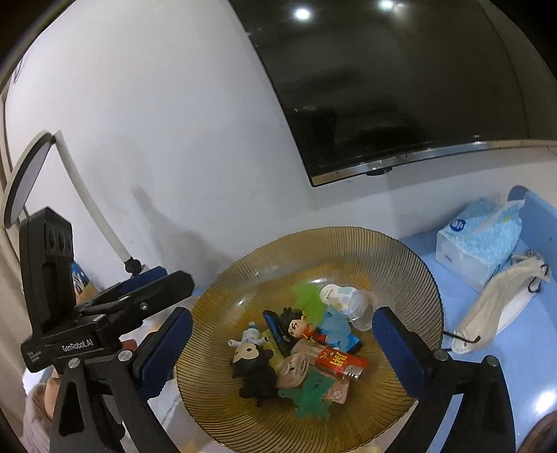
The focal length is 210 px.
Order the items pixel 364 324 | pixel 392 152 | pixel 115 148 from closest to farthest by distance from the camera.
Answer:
pixel 392 152 < pixel 364 324 < pixel 115 148

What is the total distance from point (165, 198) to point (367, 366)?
360 millimetres

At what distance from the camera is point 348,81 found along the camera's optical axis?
0.134 meters

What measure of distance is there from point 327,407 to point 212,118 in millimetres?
348

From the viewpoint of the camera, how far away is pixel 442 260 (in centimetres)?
22.9

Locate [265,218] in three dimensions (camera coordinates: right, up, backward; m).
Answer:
(-0.023, 0.043, -0.327)

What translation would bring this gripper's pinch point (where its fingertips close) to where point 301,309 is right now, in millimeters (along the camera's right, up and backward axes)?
(26, -44, -131)

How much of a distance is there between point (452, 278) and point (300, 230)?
0.786ft

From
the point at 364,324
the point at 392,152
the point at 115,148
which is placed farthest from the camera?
the point at 115,148

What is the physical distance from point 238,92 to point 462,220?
0.342 meters

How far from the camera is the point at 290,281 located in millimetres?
312

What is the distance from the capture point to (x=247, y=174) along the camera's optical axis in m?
0.286

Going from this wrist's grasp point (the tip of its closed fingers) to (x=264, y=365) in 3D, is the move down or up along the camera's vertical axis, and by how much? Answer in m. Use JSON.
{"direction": "down", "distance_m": 0.088}

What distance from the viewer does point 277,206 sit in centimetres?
31.5

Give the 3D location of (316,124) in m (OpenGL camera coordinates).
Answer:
(0.030, 0.103, -0.158)

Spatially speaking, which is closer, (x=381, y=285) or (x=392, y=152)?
(x=392, y=152)

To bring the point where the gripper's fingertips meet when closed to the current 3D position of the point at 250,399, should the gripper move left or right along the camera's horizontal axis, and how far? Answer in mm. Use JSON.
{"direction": "left", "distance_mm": 32}

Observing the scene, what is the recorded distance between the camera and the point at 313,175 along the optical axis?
0.182m

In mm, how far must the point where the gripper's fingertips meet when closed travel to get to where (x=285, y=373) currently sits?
100

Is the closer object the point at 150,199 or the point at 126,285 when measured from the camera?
the point at 126,285

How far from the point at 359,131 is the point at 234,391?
281 millimetres

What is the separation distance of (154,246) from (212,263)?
4.92 inches

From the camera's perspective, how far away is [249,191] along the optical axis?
0.301 metres

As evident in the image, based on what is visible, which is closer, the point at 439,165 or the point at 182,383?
the point at 182,383

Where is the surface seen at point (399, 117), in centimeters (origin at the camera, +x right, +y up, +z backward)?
(10.8, 11.6, -14.6)

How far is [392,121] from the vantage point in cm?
14.8

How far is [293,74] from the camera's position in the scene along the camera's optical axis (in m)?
0.133
